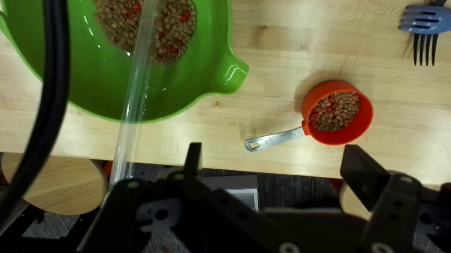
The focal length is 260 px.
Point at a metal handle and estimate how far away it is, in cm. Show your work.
Location: (263, 144)
Endpoints: (245, 146), (304, 133)
Apparent span = sqrt((304 - 245)^2 + (146 - 133)^2) = 60 px
Physical span ≈ 7.5 cm
Distance = focal length * physical span / apparent span = 260 * 7.5 / 60 = 32.5 cm
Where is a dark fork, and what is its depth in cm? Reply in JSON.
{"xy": [426, 38], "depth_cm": 27.4}
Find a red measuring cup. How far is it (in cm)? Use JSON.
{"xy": [345, 135], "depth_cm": 32.0}
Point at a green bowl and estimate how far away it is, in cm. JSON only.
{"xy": [209, 72], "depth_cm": 24.6}
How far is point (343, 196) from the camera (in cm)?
90.0
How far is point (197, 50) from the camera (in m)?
0.282
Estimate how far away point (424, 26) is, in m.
0.265
